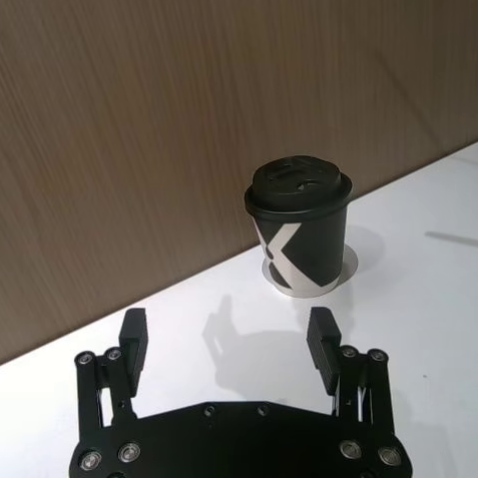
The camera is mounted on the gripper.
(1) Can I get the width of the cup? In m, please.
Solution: 0.074
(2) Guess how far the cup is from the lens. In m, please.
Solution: 0.296
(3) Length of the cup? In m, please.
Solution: 0.122
